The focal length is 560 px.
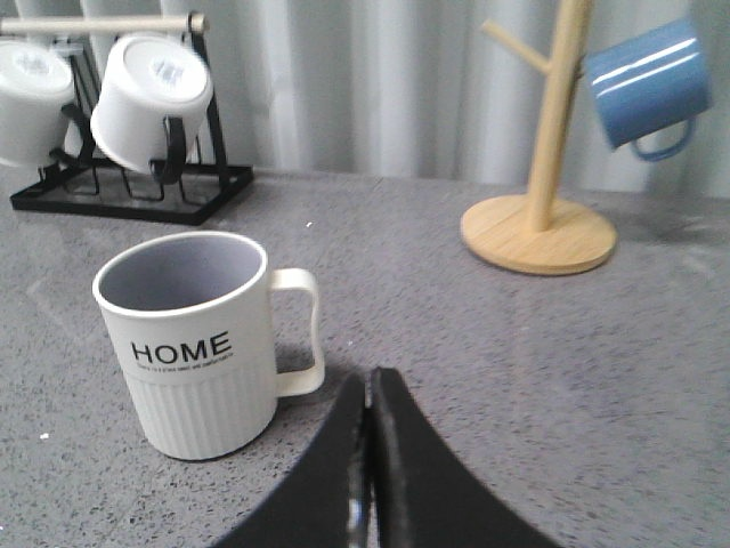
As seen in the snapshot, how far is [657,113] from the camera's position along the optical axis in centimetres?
39.0

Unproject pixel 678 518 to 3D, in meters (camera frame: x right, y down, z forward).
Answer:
(0.145, 0.118, 0.258)

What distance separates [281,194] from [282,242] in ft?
0.368

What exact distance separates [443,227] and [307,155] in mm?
240

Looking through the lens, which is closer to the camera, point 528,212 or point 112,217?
point 528,212

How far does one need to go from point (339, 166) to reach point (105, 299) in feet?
1.585

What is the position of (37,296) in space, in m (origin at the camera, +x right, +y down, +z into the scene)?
(-0.255, 0.028, 0.445)

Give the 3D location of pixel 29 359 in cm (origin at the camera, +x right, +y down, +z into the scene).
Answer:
(-22.0, 6.5, 37.5)

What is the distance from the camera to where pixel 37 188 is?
0.614 metres

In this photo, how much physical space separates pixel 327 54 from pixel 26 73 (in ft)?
0.994

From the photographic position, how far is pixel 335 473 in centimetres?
7.7

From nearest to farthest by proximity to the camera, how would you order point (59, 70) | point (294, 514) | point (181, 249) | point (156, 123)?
point (294, 514)
point (181, 249)
point (156, 123)
point (59, 70)

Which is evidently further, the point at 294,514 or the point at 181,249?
the point at 181,249

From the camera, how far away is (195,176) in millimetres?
649

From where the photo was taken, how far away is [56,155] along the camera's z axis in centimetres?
56.5

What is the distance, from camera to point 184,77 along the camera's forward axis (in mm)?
478

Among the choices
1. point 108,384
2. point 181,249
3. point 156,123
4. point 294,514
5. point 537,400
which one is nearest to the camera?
point 294,514

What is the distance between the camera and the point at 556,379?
1.123 feet

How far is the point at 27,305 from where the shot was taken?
1.422 feet

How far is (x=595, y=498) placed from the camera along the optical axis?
10.61 inches

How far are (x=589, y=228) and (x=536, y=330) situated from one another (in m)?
0.149

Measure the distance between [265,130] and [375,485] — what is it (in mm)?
656
